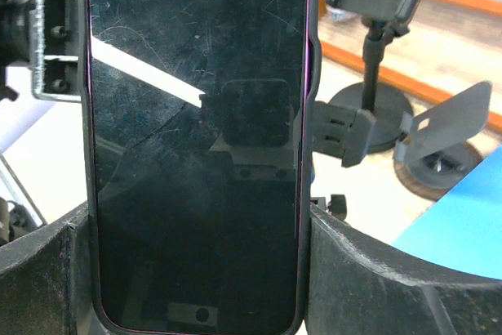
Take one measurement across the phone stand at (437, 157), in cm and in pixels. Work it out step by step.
Actual span ≈ 11.4 cm
Edges: (432, 199), (446, 101)
Span in pixels = sqrt((446 - 432)^2 + (199 - 101)^2) = 99 px
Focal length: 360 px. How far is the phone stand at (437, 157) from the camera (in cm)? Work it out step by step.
Depth = focal length * actual span / span in pixels = 360 * 11.4 / 99 = 41.5 cm
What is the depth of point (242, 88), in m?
0.108
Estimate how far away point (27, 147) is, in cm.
70.1
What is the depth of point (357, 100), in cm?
48.7
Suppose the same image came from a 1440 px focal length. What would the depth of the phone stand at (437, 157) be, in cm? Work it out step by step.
Depth = focal length * actual span / span in pixels = 1440 * 11.4 / 99 = 165.8 cm
